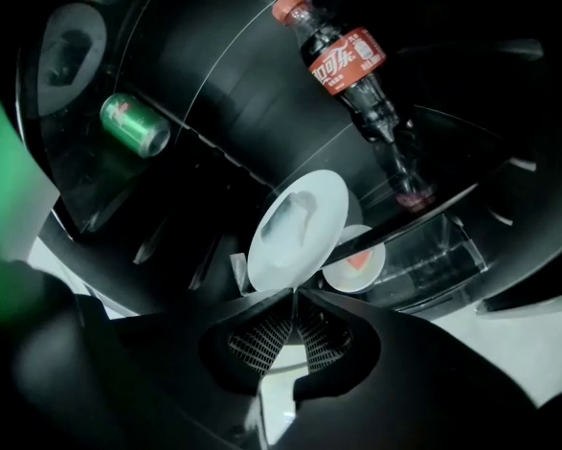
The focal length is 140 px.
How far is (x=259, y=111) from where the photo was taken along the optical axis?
0.690ft

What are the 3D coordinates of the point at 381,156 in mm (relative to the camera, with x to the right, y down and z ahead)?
(106, -73, 124)

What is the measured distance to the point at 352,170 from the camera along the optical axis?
246 mm

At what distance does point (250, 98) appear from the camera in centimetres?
19.4

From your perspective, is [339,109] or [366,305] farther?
[339,109]

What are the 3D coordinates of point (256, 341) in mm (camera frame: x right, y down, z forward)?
(-15, 64, 68)

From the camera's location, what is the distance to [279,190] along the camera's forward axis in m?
0.31

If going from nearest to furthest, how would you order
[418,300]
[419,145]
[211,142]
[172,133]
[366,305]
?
[366,305]
[419,145]
[418,300]
[172,133]
[211,142]

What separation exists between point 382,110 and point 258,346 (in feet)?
0.61

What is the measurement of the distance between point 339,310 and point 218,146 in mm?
326

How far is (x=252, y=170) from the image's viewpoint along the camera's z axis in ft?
0.98

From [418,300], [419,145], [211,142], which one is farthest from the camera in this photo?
[211,142]

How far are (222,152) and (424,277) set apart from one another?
567 mm

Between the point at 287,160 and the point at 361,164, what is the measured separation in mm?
142

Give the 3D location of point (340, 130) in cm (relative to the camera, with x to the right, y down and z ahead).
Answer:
(10.0, -16.3, 20.9)

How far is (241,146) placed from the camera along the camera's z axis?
0.26 m

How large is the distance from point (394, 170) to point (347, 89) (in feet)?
0.33

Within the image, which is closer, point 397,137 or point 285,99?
point 397,137

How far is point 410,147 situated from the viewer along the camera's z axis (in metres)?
0.10

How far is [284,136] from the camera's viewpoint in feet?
0.78

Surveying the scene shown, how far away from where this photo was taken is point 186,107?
0.660 feet

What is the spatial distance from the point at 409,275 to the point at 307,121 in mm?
446

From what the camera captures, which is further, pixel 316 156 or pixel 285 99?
pixel 316 156
